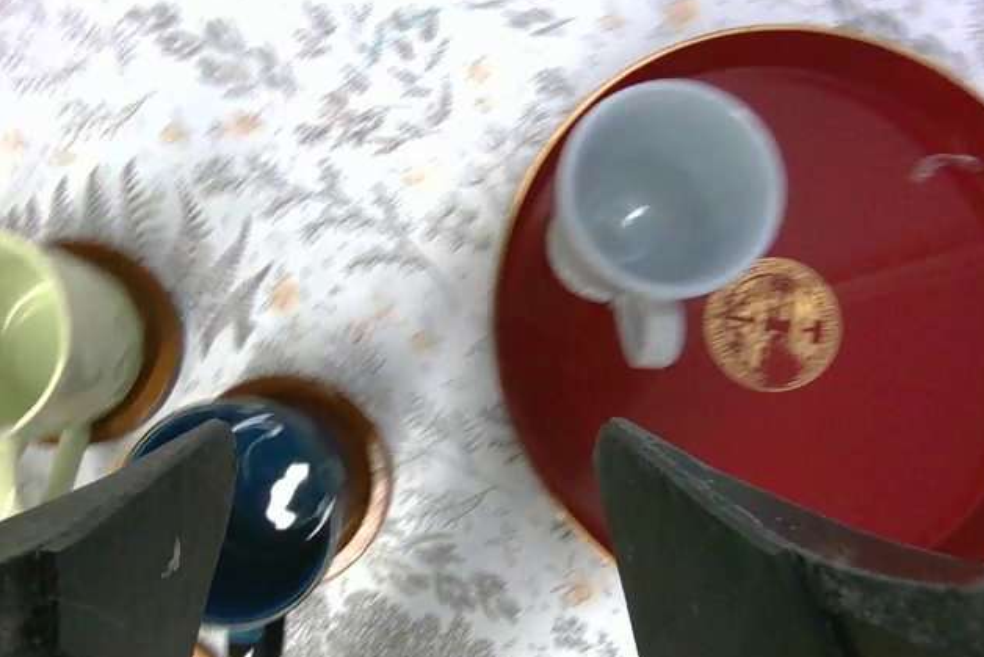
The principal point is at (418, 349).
Give the navy mug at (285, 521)'s location relative to the fingertip point as (x, y, z) in inches; axes follow the camera with x right, y down, z forward.

-2.1, 2.0, 4.8

If the gripper's fingertips are the origin and the axes are the camera's (x right, y down, z forward), what are the pale blue-white cup's coordinates in inches?

4.5, -3.9, 6.1

